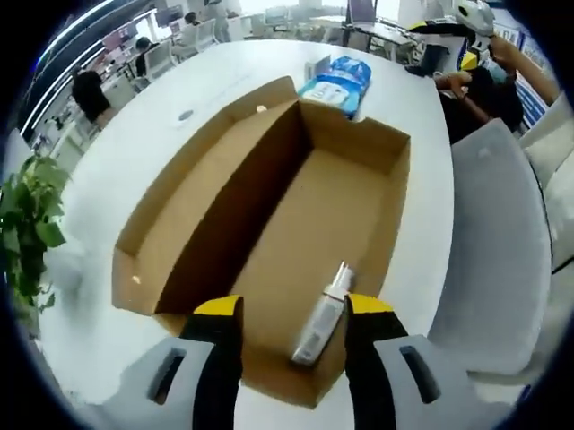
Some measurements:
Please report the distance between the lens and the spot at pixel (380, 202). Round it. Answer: Approximately 10 in.
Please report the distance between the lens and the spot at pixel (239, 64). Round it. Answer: Approximately 19 in.
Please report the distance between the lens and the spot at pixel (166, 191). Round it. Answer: Approximately 9 in.
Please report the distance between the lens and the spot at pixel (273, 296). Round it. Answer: Approximately 8 in.
